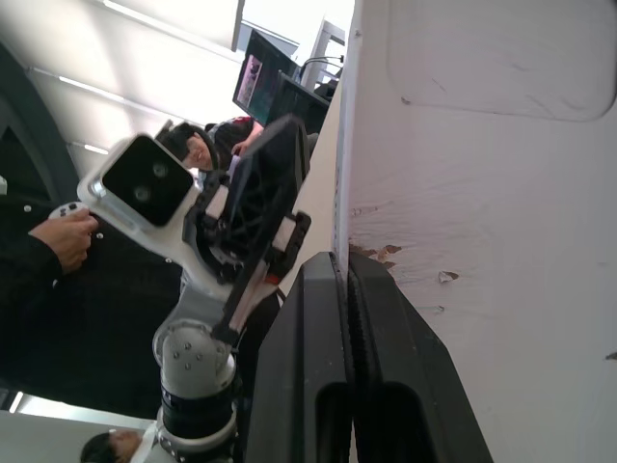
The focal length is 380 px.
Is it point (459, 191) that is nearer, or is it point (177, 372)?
point (459, 191)

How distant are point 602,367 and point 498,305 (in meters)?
0.044

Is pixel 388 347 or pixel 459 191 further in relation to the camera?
pixel 459 191

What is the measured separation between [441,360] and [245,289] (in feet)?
0.416

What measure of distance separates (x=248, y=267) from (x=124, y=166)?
83 millimetres

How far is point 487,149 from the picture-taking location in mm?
137

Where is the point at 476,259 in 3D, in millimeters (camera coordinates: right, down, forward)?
(58, 10, 127)

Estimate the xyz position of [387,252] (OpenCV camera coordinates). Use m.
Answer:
(0.026, 0.007, 0.119)

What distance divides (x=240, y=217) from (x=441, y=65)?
101mm

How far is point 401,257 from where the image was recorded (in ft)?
0.396

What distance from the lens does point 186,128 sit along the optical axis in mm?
241

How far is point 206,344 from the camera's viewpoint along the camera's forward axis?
26.5 centimetres

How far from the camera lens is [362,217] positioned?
0.390 feet

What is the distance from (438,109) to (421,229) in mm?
45

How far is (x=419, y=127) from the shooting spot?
132mm

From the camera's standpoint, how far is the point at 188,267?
197 millimetres

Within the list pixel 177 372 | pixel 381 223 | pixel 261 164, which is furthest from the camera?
pixel 177 372

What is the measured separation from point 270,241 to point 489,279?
0.304ft

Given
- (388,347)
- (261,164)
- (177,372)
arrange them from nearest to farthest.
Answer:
(388,347) → (261,164) → (177,372)

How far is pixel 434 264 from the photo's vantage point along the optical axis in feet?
0.405

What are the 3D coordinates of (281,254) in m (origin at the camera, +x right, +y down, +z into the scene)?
(-0.012, 0.012, 0.197)

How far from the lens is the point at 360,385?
0.064 metres

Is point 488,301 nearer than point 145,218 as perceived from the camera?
Yes
